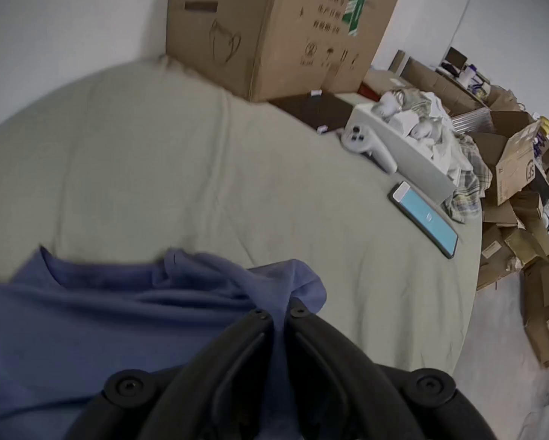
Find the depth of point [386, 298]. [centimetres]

22.6 cm

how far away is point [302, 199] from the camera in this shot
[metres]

0.290 m

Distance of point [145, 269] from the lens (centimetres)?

18.2 cm

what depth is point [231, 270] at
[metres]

0.175 m

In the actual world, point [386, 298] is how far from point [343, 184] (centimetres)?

18.6 cm

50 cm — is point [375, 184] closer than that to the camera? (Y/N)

Y

